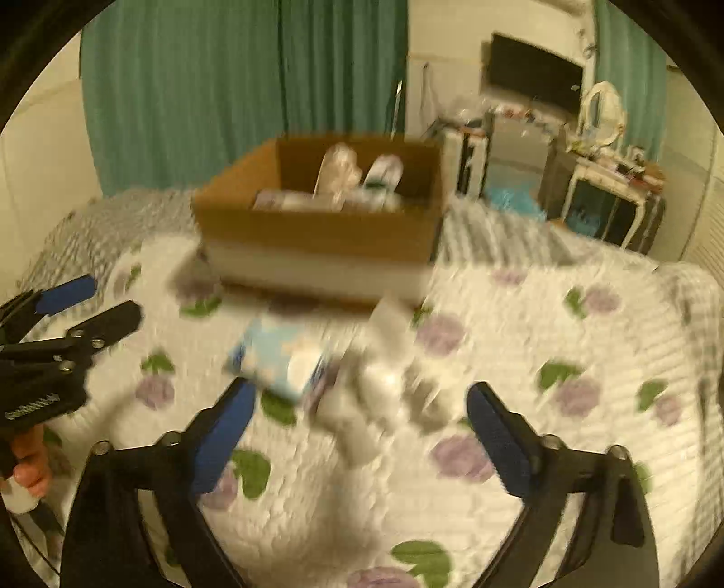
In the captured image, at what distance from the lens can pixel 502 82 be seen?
1217 millimetres

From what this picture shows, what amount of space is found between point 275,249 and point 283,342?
0.239 ft

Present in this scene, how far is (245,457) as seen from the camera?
0.546 feet

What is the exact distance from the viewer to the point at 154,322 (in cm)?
24.2

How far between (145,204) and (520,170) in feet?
5.768

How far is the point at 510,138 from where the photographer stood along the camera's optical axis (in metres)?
1.220

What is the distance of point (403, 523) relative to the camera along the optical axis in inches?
5.16

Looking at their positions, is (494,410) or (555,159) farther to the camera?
(555,159)

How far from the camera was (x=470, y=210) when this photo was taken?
37.3cm

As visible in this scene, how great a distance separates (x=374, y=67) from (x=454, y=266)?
193.3 centimetres

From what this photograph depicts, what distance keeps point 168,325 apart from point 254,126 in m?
1.659

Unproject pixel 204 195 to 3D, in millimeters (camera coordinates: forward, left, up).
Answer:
(212, 143, 98)

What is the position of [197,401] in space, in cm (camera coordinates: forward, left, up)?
(19.5, 13.8, -8.2)

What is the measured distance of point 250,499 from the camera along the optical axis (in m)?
0.140

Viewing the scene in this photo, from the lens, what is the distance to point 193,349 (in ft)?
0.741

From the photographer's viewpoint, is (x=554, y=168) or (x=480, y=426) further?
(x=554, y=168)

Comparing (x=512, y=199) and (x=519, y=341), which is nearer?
(x=519, y=341)

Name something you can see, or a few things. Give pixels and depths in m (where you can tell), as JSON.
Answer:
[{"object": "oval white-framed mirror", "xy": [602, 109]}, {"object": "cluttered white dressing table", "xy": [607, 181]}, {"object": "white ribbed suitcase", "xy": [466, 158], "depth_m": 1.352}]
